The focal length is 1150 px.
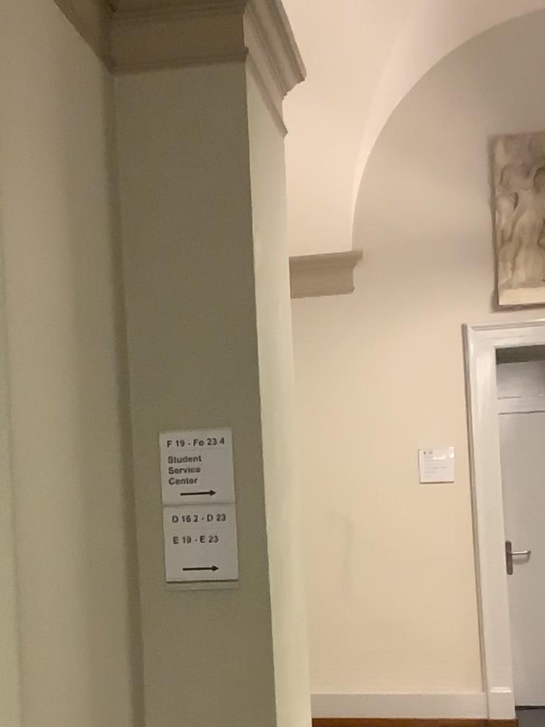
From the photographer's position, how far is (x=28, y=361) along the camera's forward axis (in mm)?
2462

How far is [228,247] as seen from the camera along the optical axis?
325 centimetres

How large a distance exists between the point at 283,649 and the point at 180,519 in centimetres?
48

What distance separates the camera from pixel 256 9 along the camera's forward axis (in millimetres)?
3483

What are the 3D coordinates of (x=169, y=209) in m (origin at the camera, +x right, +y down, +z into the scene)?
(-0.29, -0.43, 3.29)

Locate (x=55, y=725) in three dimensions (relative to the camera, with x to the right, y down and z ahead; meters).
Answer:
(-0.47, 0.78, 2.43)

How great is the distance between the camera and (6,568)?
2.31m

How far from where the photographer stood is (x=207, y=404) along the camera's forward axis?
3.23 m

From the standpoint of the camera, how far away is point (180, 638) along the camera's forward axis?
3.16m

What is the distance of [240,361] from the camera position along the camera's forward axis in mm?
3246

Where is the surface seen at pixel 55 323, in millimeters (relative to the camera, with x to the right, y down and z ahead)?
(-495, -91, 2629)

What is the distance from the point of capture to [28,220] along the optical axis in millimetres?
2524

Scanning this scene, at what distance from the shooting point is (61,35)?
2.84 meters
